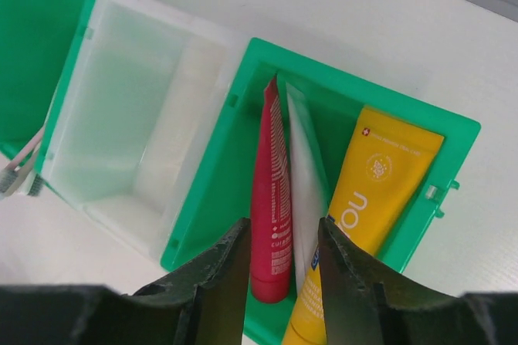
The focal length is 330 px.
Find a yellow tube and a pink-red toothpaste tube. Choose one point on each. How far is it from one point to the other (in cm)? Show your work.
Yellow tube: at (393, 148), depth: about 15.7 cm
Pink-red toothpaste tube: at (270, 265), depth: about 21.5 cm
Difference across the image: about 9.2 cm
Depth difference = 21.5 - 15.7 = 5.8 cm
Straight-line distance = sqrt(difference across the image^2 + depth difference^2) = sqrt(9.2^2 + 5.8^2) = 10.9 cm
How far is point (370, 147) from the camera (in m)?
0.165
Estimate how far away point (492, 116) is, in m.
0.203
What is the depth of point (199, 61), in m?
0.279
